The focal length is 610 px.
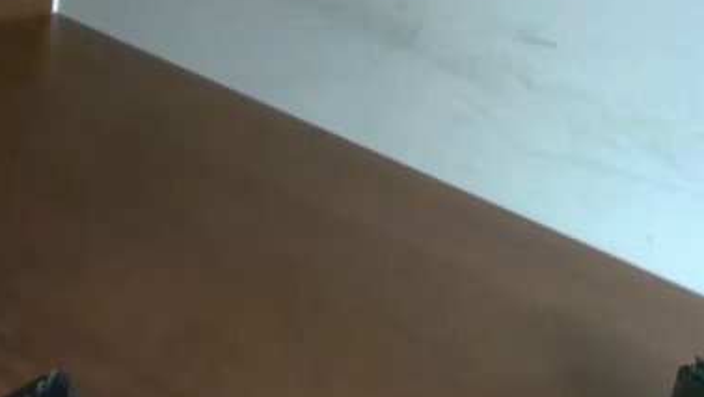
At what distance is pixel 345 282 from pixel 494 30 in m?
0.296

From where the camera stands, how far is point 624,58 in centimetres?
54.5

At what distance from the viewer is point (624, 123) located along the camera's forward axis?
22.32 inches

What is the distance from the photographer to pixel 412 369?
1.263ft

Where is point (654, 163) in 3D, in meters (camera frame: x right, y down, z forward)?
(0.294, -0.034, 0.570)

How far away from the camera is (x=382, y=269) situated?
473mm

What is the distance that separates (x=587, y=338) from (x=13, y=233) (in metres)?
0.418

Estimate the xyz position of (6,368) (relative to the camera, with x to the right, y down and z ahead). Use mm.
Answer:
(-168, 83, 303)

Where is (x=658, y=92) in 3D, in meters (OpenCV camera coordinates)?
(0.286, -0.099, 0.547)

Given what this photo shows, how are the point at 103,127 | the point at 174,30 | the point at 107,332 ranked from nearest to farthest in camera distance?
the point at 107,332 → the point at 103,127 → the point at 174,30

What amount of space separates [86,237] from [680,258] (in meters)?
0.542

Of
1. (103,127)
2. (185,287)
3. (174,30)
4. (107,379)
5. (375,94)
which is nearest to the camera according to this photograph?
(107,379)

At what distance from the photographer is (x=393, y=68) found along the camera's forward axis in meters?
0.622

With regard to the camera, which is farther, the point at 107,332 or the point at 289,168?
the point at 289,168

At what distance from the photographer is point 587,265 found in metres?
0.583

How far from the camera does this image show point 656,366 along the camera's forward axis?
0.467 meters

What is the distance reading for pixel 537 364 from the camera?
42.8 cm

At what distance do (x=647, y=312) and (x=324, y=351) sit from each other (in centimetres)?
32.8

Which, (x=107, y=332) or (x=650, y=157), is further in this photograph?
(x=650, y=157)

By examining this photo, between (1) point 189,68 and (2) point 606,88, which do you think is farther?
(1) point 189,68

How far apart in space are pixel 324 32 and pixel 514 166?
0.795ft

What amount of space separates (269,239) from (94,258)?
125 mm

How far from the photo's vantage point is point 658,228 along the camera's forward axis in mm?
592
